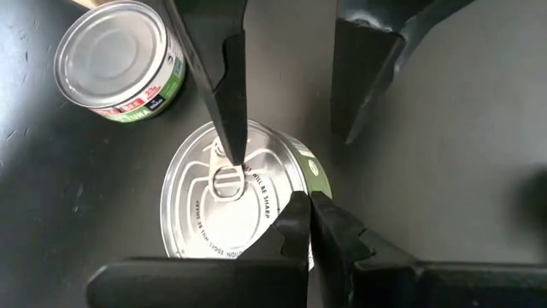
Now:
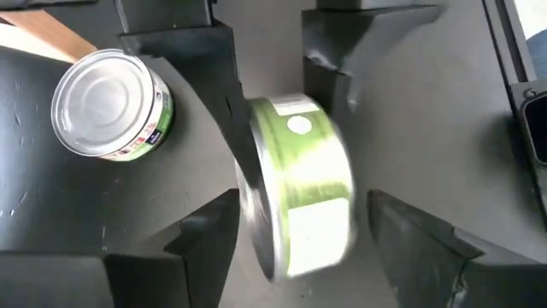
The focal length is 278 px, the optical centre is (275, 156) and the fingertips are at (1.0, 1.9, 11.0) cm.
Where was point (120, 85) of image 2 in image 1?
[134, 39]
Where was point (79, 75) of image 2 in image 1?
[95, 21]
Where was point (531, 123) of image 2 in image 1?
out of view
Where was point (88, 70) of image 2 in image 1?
[105, 18]
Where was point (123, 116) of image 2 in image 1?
[127, 73]
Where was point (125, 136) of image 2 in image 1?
[123, 94]
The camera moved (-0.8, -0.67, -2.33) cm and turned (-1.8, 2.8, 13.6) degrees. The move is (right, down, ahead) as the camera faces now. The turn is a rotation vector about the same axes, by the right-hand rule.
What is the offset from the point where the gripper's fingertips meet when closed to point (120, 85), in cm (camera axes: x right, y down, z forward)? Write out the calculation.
Match in image 1: (134, 39)
Lens distortion: small
Corrected for the turn = (134, 39) rotated by (1.8, -2.8, -13.6) degrees = (89, 65)
Shift in x = 89 - 120 = -31 px
Pixels from centre = 89 - 275 = -186 px
Depth = (focal length * move right - pixels from centre * move ahead) / shift = (278 * (-0.8) - (-186) * (-2.33)) / (-31) = (-222.4 - 433.38) / (-31) = -655.78 / (-31) = 21.2 cm
Right of the camera ~ -12.0 cm
Down from the camera ~ -5.5 cm
Offset = (right, down, depth) - fingertips = (-12.0, -5.5, 21.2) - (1.0, 1.9, 11.0) = (-13.0, -7.4, 10.2) cm
Between the fingers? no
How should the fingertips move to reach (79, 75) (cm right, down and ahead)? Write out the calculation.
Match in image 1: (95, 21)
Lens distortion: small
Corrected for the turn = (95, 21) rotated by (1.8, -2.8, -13.6) degrees = (43, 55)
Shift in x = 43 - 79 = -36 px
Pixels from centre = 43 - 275 = -232 px
Depth = (focal length * move right - pixels from centre * move ahead) / shift = (278 * (-0.8) - (-232) * (-2.33)) / (-36) = (-222.4 - 540.56) / (-36) = -762.96 / (-36) = 21.2 cm
Right of the camera ~ -15.2 cm
Down from the camera ~ -6.2 cm
Offset = (right, down, depth) - fingertips = (-15.2, -6.2, 21.2) - (1.0, 1.9, 11.0) = (-16.2, -8.1, 10.2) cm
Between the fingers? no
